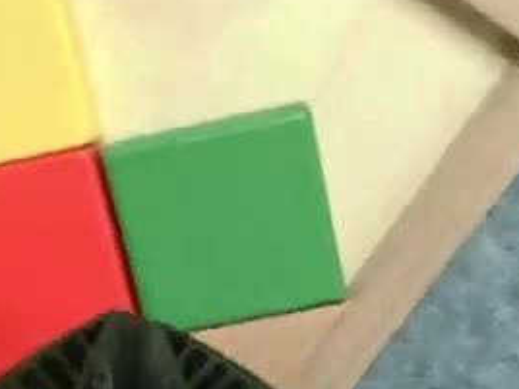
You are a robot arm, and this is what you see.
Give me the range from the camera to the green square block at (221, 202).
(A) 8.1 cm
(B) 14.7 cm
Answer: B
I need the width of the green square block at (221, 202).
(A) 15.7 cm
(B) 3.5 cm
(C) 7.4 cm
Answer: B
